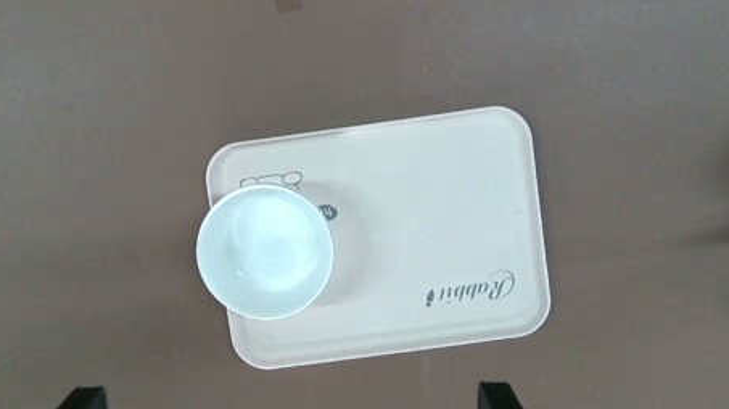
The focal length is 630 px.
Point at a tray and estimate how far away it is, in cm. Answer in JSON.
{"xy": [428, 202], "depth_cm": 58.5}
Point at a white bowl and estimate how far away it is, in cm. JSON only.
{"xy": [263, 237], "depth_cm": 57.9}
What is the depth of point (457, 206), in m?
0.584
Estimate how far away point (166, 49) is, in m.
0.582
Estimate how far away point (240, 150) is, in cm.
58.7
